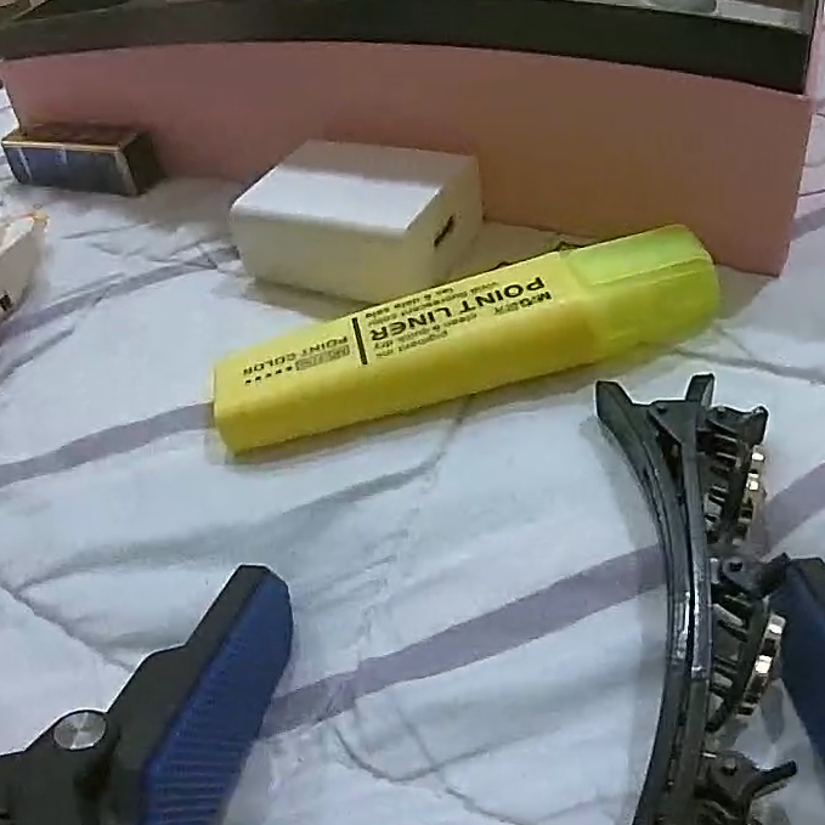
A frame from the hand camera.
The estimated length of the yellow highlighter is 10 cm.
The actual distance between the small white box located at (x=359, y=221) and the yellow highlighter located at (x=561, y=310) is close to 5 cm.
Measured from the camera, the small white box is 16 cm away.
